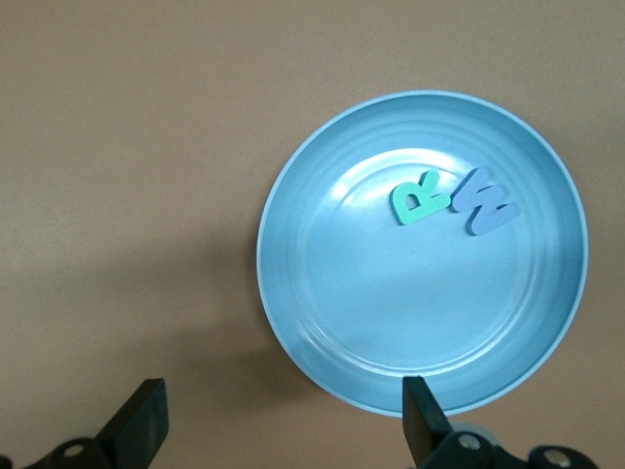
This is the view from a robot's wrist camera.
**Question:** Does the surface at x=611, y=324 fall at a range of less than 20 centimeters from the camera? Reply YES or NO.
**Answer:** NO

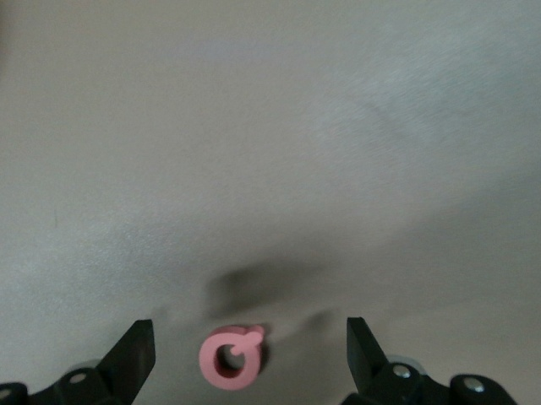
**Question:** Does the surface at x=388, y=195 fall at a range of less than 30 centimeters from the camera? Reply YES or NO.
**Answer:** YES

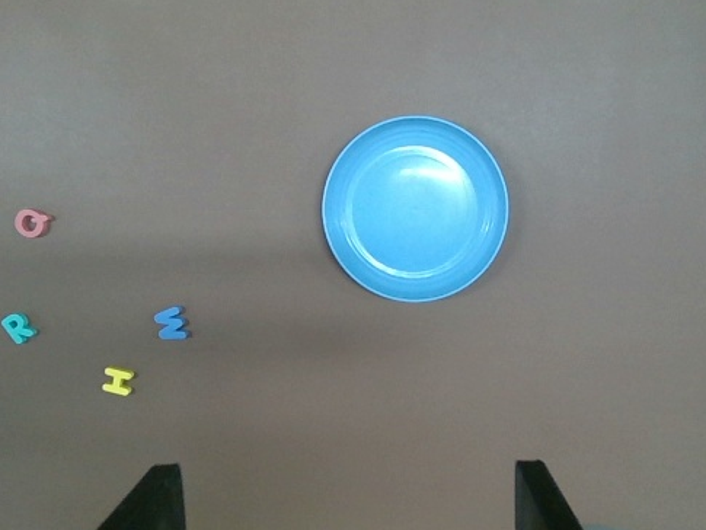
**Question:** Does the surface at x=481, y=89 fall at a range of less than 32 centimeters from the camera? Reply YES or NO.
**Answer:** NO

